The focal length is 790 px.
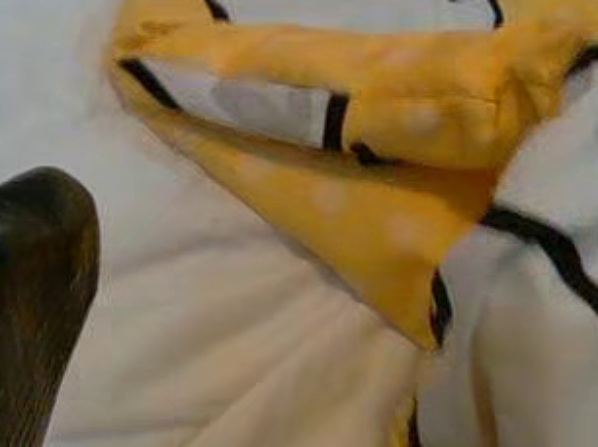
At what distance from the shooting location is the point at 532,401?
6.80 inches

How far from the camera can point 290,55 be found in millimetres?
250

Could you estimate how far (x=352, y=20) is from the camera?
0.315 meters

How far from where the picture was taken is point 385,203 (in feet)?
0.820

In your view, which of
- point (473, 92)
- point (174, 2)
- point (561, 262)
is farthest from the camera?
point (174, 2)

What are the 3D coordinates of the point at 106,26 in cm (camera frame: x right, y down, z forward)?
(-7.2, -7.4, 29.2)

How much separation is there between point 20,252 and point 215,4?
22.9 centimetres

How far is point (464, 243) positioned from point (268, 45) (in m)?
0.111

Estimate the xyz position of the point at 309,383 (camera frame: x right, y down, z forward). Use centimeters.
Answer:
(0.3, 5.0, 25.7)

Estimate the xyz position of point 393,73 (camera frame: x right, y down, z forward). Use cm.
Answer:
(2.8, -4.5, 23.5)

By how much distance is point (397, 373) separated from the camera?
0.860 ft

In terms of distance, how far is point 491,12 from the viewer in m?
0.347

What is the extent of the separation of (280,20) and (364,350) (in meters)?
0.127

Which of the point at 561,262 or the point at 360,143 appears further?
the point at 360,143

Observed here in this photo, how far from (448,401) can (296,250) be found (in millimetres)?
89

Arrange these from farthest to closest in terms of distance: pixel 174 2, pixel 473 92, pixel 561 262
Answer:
1. pixel 174 2
2. pixel 473 92
3. pixel 561 262

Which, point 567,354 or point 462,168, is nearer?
point 567,354

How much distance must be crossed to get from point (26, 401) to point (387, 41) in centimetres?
18.7

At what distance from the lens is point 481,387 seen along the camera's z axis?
7.04 inches

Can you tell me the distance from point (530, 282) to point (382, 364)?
102 mm

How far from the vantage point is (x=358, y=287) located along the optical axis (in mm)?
264

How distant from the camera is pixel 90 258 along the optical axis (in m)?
0.105
